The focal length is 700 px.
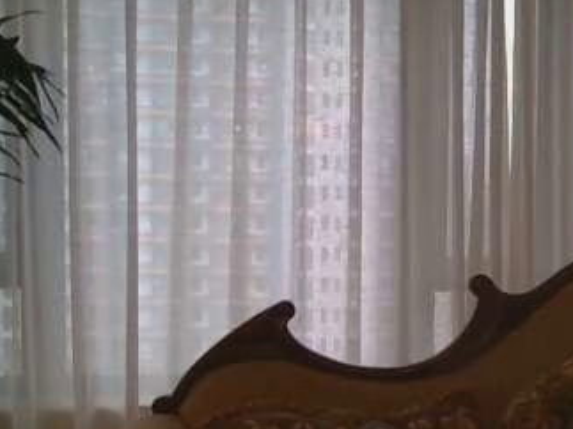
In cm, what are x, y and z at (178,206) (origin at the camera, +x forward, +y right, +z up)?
(250.2, -36.2, 2.2)

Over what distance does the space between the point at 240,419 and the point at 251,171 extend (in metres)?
1.071

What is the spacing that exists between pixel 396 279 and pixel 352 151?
0.480 m

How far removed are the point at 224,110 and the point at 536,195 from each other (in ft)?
3.824

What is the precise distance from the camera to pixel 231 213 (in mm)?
2498

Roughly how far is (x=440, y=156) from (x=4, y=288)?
1.575 metres

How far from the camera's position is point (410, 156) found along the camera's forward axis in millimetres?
2505

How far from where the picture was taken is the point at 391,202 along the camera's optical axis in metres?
2.494

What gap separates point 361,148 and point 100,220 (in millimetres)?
927

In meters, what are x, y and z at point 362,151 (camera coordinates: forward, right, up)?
(2.508, 0.275, 0.221)

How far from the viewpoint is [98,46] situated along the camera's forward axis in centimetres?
254.3

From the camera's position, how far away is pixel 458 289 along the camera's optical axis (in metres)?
2.474

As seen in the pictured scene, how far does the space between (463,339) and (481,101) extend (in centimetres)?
101.8

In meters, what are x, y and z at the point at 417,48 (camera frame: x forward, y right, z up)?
(2.531, 0.473, 0.592)

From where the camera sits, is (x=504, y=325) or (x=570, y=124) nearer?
(x=504, y=325)

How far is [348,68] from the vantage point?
2.527 metres

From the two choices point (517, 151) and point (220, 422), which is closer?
point (220, 422)

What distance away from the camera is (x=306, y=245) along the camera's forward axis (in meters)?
2.490

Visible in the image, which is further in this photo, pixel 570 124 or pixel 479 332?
pixel 570 124

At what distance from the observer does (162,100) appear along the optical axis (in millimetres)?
2526

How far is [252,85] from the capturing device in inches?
99.42
